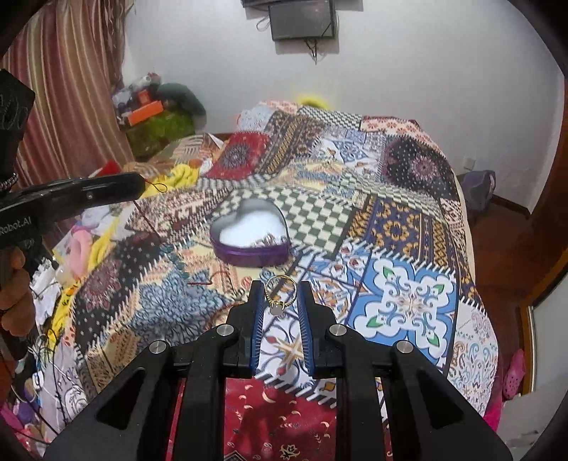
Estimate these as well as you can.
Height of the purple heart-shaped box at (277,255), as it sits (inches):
1.1
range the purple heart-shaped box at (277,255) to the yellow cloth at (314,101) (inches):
54.8
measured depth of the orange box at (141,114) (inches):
47.0
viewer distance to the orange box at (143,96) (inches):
45.0
